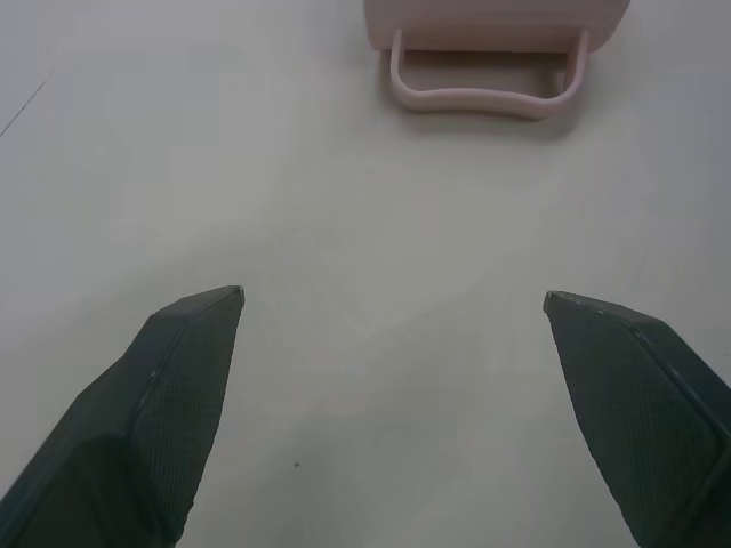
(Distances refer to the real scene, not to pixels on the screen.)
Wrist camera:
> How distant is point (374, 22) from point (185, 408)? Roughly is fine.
About 18 centimetres
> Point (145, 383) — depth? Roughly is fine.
About 6 centimetres
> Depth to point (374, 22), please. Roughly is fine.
About 19 centimetres
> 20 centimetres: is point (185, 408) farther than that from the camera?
No
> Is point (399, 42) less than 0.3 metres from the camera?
Yes
